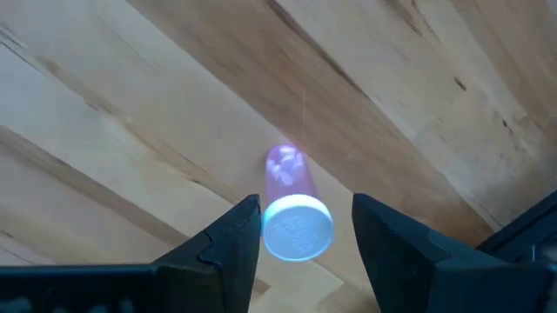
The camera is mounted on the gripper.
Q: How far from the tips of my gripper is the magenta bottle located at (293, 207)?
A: Around 1.4 centimetres
